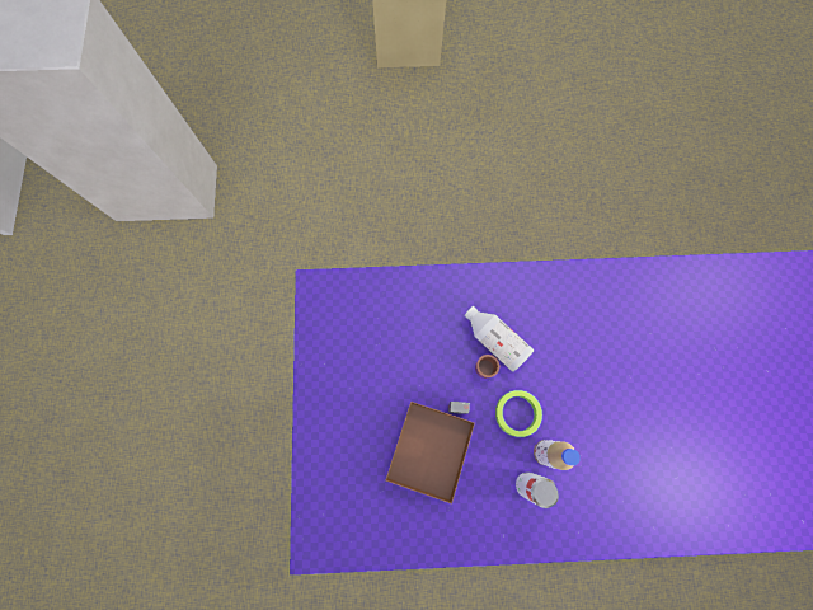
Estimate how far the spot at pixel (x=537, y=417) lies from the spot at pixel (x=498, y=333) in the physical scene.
0.202 m.

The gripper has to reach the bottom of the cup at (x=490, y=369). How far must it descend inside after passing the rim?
0.040 m.

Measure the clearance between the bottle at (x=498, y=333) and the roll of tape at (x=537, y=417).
0.042 m.

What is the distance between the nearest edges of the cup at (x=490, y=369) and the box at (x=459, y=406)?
0.067 m.

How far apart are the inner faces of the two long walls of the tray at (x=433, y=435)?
0.141 m.

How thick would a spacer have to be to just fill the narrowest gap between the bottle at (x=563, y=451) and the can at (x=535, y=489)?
0.026 m.

